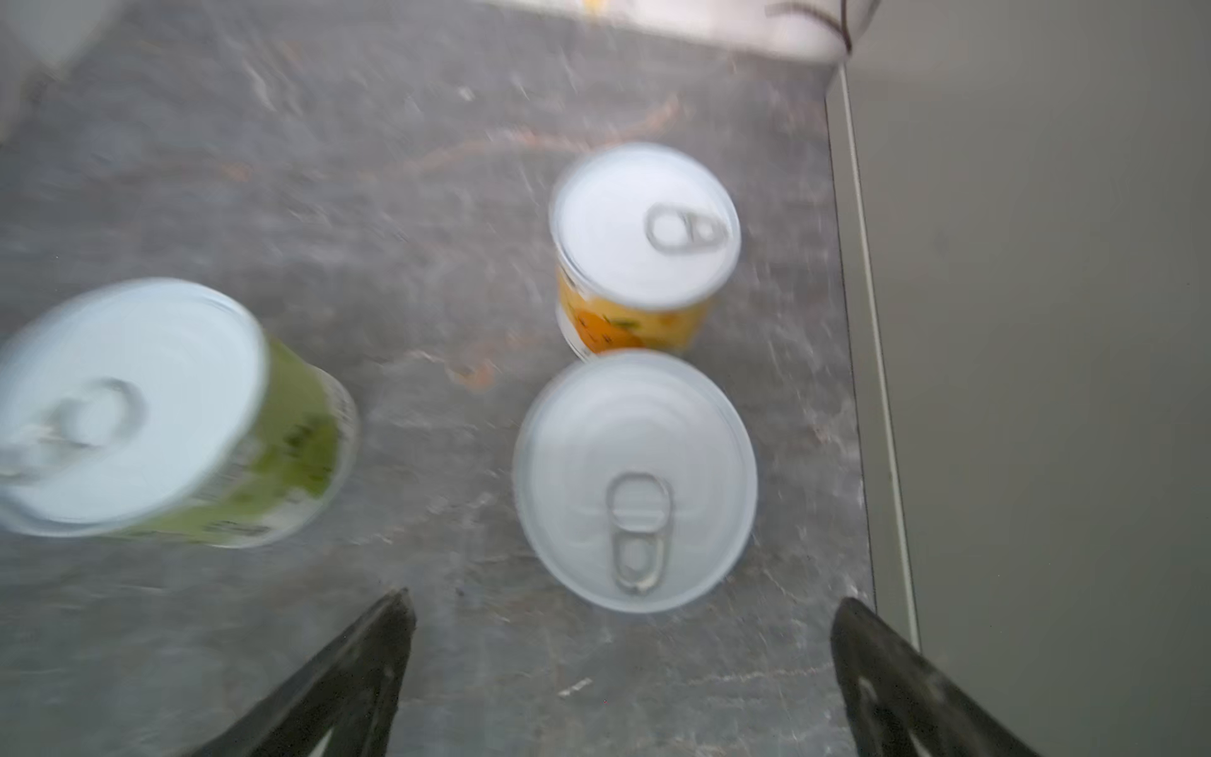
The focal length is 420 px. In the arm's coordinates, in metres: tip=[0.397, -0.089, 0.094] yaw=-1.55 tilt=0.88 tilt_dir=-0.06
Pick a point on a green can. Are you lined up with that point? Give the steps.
Green can: at (174, 429)
Where the gripper would land, going straight down: (606, 609)
Error right in the image ≈ -0.129 m
Error up in the image ≈ 0.046 m
Image right, in the arm's axes = (cos(yaw), sin(yaw)) = (cos(-1.55), sin(-1.55)) = (0.021, -1.000)
Image up, in the arm's axes = (-sin(yaw), cos(yaw)) = (1.000, 0.021)
Move = error right · image right + error up · image up = -0.129 · (0.021, -1.000) + 0.046 · (1.000, 0.021) = (0.043, 0.130) m
New position = tip + move = (0.397, -0.089) + (0.043, 0.130) = (0.440, 0.041) m
Distance to move = √(0.043² + 0.130²) = 0.137 m
Lined up (within 0.02 m)? 0.137 ≥ 0.02, so no
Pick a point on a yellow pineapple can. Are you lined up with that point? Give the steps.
Yellow pineapple can: at (645, 222)
Where the gripper would land, going straight down: (606, 609)
Error right in the image ≈ 0.016 m
Error up in the image ≈ 0.129 m
Image right, in the arm's axes = (cos(yaw), sin(yaw)) = (cos(-1.55), sin(-1.55)) = (0.021, -1.000)
Image up, in the arm's axes = (-sin(yaw), cos(yaw)) = (1.000, 0.021)
Move = error right · image right + error up · image up = 0.016 · (0.021, -1.000) + 0.129 · (1.000, 0.021) = (0.129, -0.013) m
New position = tip + move = (0.397, -0.089) + (0.129, -0.013) = (0.526, -0.102) m
Distance to move = √(0.129² + (-0.013)²) = 0.130 m
Lined up (within 0.02 m)? 0.130 ≥ 0.02, so no
